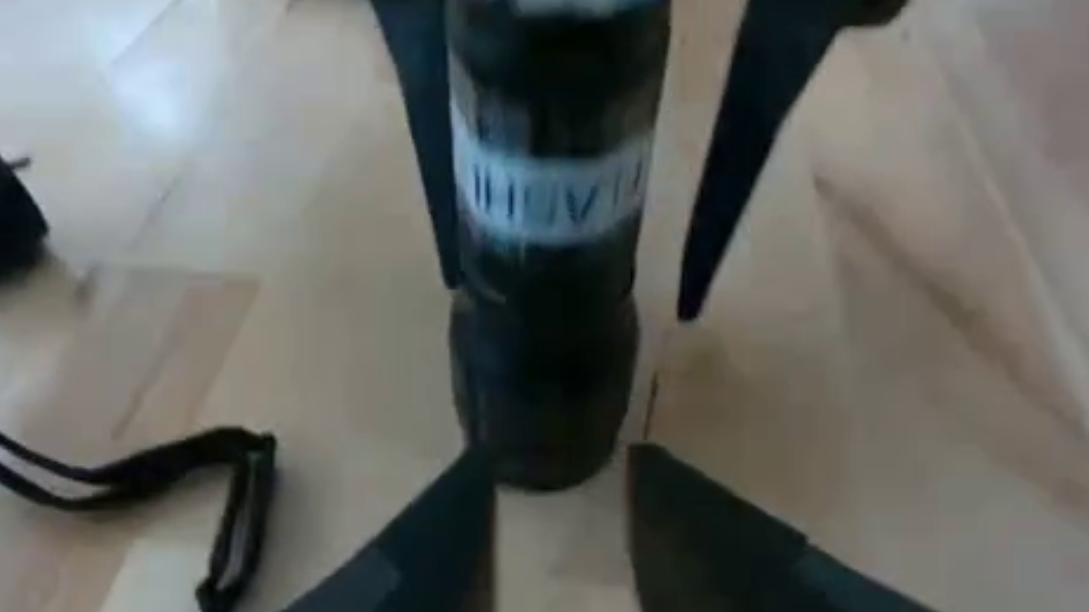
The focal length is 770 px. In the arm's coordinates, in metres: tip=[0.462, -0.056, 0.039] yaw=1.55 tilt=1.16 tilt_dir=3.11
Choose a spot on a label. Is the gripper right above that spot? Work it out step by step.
Label: pixel (537, 198)
Spot straight below the gripper: (549, 591)
Error right in the image ≈ -0.004 m
Error up in the image ≈ 0.019 m
Image right, in the arm's axes = (cos(yaw), sin(yaw)) = (cos(1.55), sin(1.55)) = (0.021, 1.000)
Image up, in the arm's axes = (-sin(yaw), cos(yaw)) = (-1.000, 0.021)
Move = error right × image right + error up × image up = -0.004 × (0.021, 1.000) + 0.019 × (-1.000, 0.021) = (-0.019, -0.004) m
Goal = tip + move = (0.462, -0.056) + (-0.019, -0.004) = (0.443, -0.060) m
Distance to move = √((-0.019)² + (-0.004)²) = 0.019 m
Lined up (within 0.02 m)? 0.019 < 0.02, so yes
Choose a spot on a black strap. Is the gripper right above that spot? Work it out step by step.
Black strap: pixel (135, 479)
Spot straight below the gripper: (549, 591)
Error right in the image ≈ -0.078 m
Error up in the image ≈ 0.021 m
Image right, in the arm's axes = (cos(yaw), sin(yaw)) = (cos(1.55), sin(1.55)) = (0.021, 1.000)
Image up, in the arm's axes = (-sin(yaw), cos(yaw)) = (-1.000, 0.021)
Move = error right × image right + error up × image up = -0.078 × (0.021, 1.000) + 0.021 × (-1.000, 0.021) = (-0.023, -0.078) m
Goal = tip + move = (0.462, -0.056) + (-0.023, -0.078) = (0.439, -0.134) m
Distance to move = √((-0.023)² + (-0.078)²) = 0.081 m
Lined up (within 0.02 m)? 0.081 ≥ 0.02, so no
